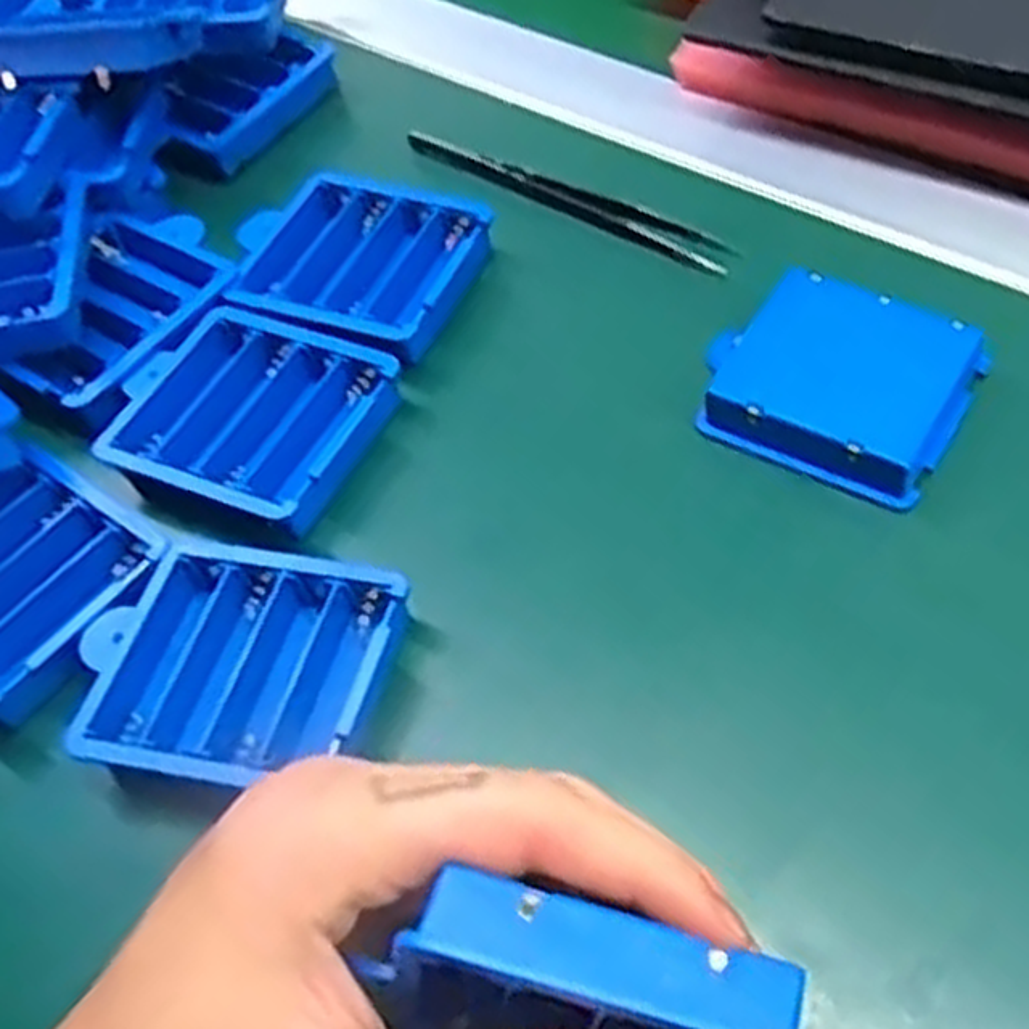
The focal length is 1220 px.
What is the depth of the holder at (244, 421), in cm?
36.4
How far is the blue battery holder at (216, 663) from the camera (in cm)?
31.5
